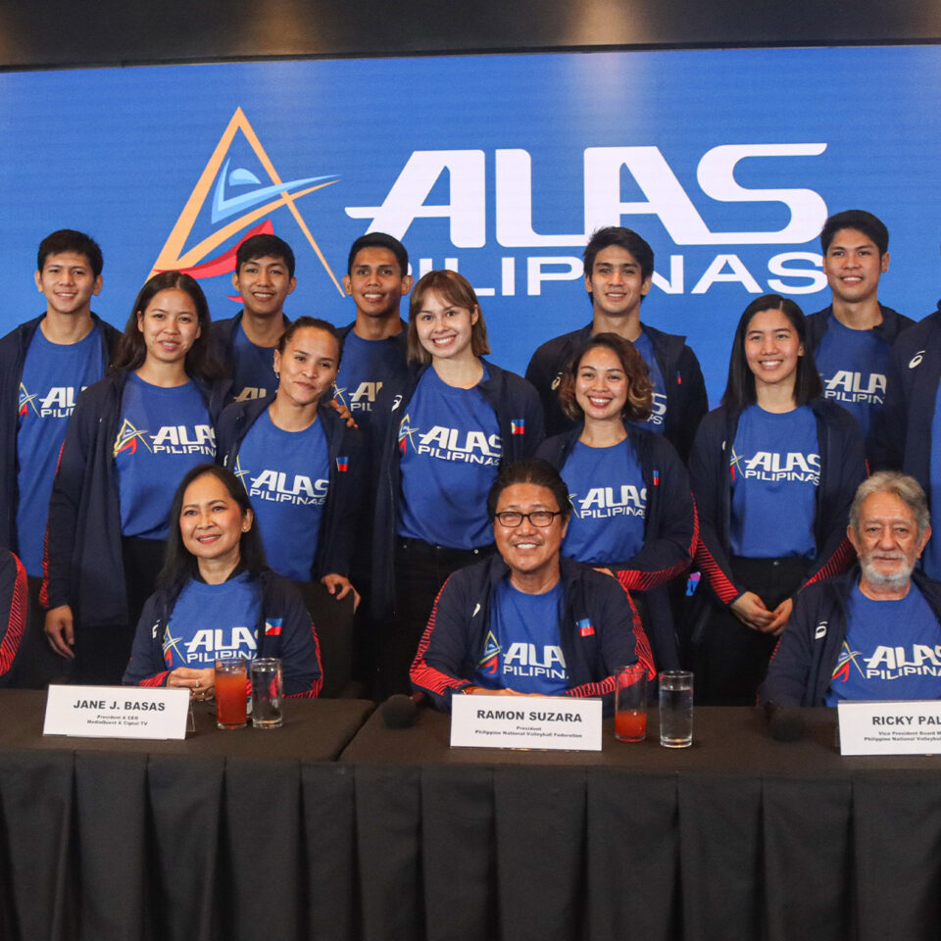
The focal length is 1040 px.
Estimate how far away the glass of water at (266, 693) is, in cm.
195.6
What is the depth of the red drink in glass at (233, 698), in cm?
196.1
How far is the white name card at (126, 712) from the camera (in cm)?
190.1
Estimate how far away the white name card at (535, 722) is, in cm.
182.4
